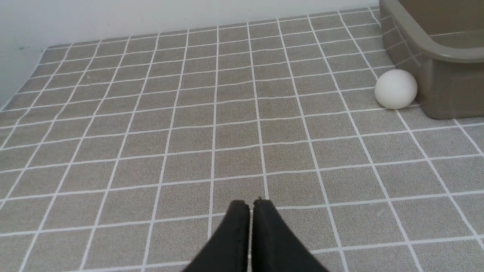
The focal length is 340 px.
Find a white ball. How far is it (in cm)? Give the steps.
Location: (395, 87)
Opposite edges: (396, 69), (396, 109)
Size in the image = 109 - 69 = 40 px
Real size: about 4.0 cm
Depth = focal length * real size / size in the image = 340 * 4.0 / 40 = 34.0 cm
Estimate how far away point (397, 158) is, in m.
0.307
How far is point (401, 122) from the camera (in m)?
0.340
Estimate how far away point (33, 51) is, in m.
0.549
